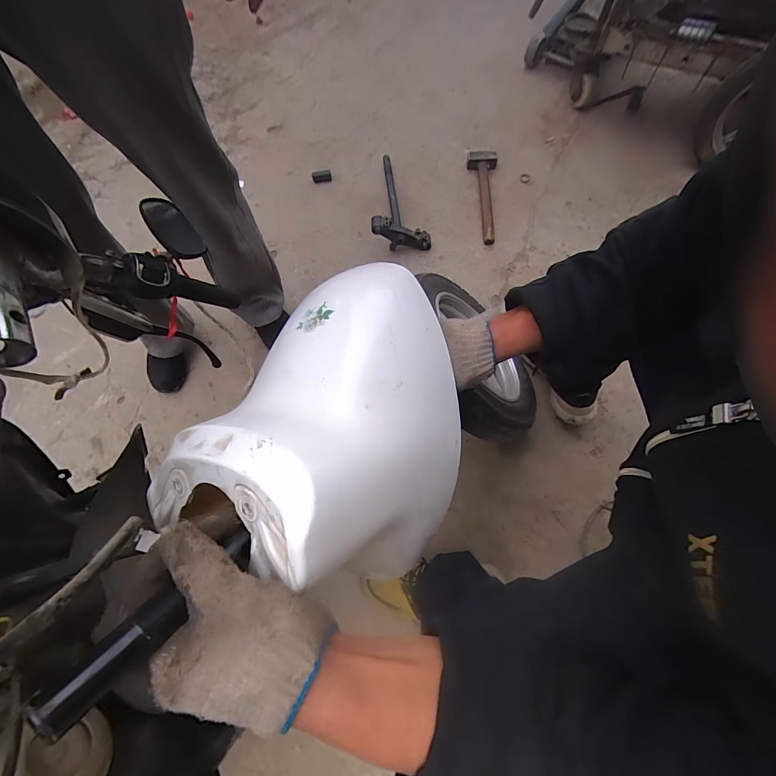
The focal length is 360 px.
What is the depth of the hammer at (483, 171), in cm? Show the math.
Edge pixels: (484, 150), (484, 244)
Real size parallel to the image plane ≈ 29.2 cm
Apparent size = 244 − 150 = 94 px
Depth = focal length × real size ÷ apparent size = 360 × 29.2 ÷ 94 = 111.8 cm
